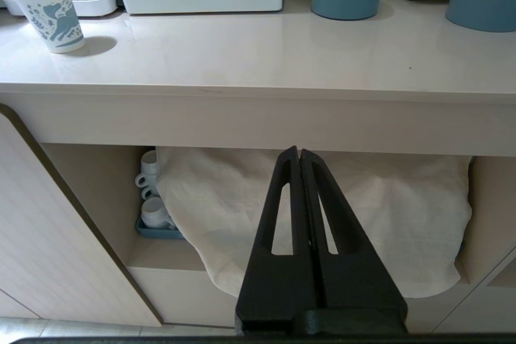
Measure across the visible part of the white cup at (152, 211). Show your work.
True span: about 7.6 cm
Endpoints: (147, 200), (161, 227)
Span in the image = sqrt((161 - 147)^2 + (227 - 200)^2) = 30 px
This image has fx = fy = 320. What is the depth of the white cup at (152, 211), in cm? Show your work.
Distance from the camera = focal length * true span / span in the image = 320 * 7.6 / 30 = 81.1 cm
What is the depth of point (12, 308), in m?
0.977
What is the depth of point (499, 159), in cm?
62.2
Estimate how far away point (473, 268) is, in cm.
70.0
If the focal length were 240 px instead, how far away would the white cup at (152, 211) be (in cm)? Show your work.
Distance from the camera = focal length * true span / span in the image = 240 * 7.6 / 30 = 60.8 cm
